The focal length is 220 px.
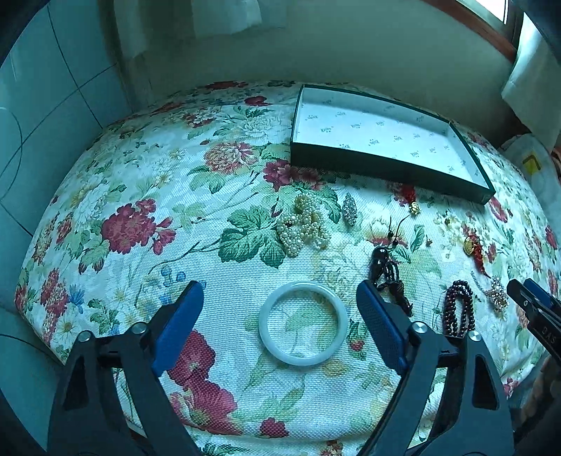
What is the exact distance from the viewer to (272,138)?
0.289 metres

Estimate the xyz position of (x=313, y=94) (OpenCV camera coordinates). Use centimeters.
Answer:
(6.3, -24.9, 35.1)

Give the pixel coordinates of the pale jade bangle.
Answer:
(303, 323)

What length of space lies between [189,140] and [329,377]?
1.129 feet

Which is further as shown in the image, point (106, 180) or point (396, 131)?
point (396, 131)

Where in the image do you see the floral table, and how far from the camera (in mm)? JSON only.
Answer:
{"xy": [140, 168], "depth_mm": 262}

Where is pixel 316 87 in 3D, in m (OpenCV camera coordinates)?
(0.068, -0.259, 0.339)

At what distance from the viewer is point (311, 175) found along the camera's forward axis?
9.76 inches

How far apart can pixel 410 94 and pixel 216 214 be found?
2.193 feet

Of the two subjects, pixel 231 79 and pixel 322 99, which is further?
pixel 231 79

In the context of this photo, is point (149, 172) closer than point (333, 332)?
No

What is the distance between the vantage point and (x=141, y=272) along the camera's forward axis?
178 millimetres

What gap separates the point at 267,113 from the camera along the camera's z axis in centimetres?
33.2

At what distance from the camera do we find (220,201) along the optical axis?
22.6 cm

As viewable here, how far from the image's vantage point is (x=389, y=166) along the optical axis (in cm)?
22.6

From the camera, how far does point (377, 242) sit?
0.654 ft

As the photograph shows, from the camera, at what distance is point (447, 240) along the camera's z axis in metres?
0.200

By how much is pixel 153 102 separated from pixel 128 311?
28.03 inches

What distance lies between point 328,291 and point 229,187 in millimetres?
153
